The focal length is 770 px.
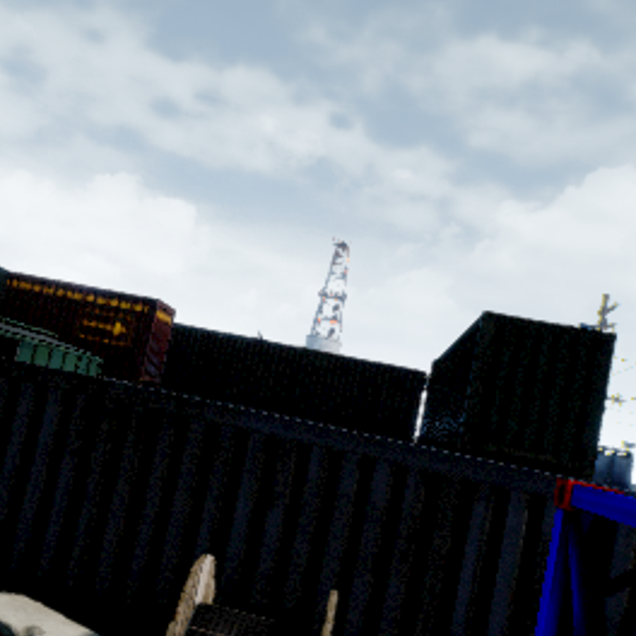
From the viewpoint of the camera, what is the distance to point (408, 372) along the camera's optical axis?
33.2 meters

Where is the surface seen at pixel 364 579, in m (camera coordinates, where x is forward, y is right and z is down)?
(7.03, 0.37, 2.37)

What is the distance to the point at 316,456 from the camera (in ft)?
23.7

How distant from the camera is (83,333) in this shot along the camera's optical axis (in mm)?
26095

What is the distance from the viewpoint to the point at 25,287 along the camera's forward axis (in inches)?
1041

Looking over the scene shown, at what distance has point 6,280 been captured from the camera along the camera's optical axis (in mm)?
26290

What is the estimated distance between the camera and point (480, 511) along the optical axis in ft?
23.2

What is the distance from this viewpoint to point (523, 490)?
708 cm

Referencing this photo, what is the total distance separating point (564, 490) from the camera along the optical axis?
3629 mm

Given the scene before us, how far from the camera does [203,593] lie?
605 cm
